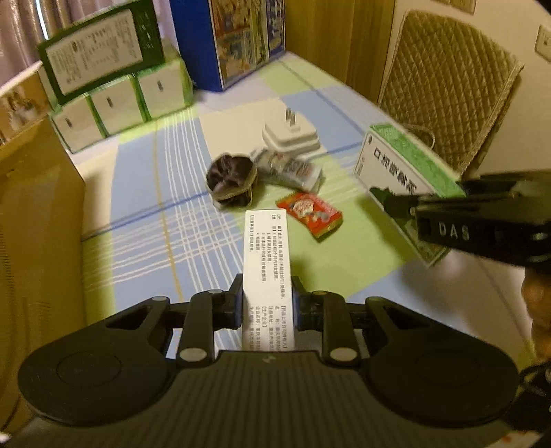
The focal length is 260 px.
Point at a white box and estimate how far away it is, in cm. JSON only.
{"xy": [268, 272], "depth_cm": 13.3}
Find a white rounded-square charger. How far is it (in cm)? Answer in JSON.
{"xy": [291, 136], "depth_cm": 30.9}
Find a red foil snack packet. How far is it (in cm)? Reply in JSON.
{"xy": [315, 214], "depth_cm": 24.9}
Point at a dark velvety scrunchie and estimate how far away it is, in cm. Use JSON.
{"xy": [231, 179], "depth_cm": 25.5}
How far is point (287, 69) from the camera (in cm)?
51.0
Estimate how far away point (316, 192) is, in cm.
28.8
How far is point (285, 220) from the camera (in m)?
0.151
